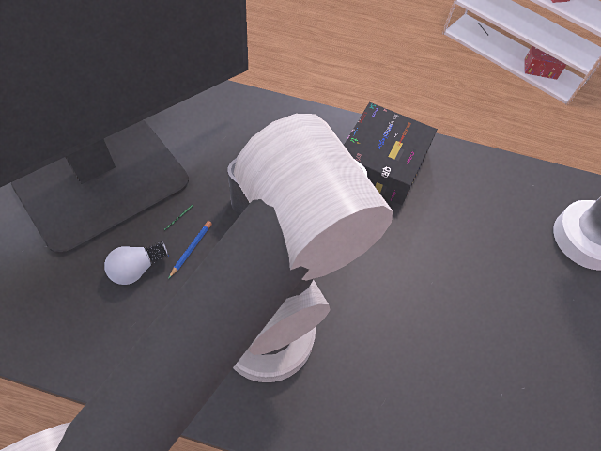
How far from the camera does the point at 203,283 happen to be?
35.8cm

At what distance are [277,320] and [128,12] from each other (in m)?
0.394

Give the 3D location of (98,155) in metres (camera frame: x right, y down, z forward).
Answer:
(-0.291, -0.101, 0.710)

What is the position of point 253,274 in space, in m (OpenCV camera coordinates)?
(-0.034, 0.035, 0.353)

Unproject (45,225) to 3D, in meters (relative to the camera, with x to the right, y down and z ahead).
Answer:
(-0.358, -0.001, 0.693)

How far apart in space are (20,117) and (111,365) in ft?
1.031

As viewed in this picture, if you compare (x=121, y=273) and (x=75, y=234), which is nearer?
(x=121, y=273)

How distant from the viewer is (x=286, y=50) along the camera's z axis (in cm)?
184.8

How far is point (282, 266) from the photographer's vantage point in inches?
14.14

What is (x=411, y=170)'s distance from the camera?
28.65 inches

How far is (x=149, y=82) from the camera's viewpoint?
0.661 m

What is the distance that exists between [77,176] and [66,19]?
249mm

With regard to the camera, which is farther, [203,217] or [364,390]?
[203,217]

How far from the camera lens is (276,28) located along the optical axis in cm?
190.8

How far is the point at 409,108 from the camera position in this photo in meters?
1.732

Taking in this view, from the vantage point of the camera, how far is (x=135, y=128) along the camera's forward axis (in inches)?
31.19

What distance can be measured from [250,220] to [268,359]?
0.276 m

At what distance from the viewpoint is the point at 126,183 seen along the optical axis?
73.6 cm

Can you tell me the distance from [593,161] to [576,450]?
1.344 meters

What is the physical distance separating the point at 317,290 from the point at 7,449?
279 millimetres

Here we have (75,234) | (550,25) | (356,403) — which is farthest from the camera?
(550,25)

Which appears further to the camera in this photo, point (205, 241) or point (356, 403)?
point (205, 241)

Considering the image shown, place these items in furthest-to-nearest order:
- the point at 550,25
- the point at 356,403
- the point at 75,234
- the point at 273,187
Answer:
the point at 550,25
the point at 75,234
the point at 356,403
the point at 273,187
